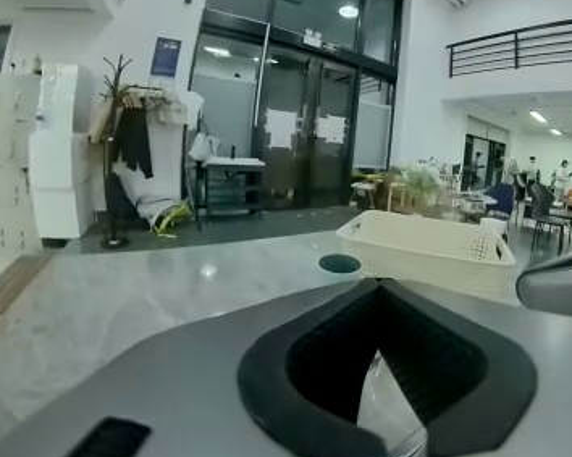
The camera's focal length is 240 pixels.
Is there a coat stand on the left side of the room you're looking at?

Yes, there is a dark coat stand on the left.

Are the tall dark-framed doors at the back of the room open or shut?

The doors are shut.

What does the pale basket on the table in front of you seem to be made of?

Plastic

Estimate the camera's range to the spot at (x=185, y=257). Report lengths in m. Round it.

0.7 m

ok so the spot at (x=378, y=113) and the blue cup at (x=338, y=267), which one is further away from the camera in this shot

the spot at (x=378, y=113)

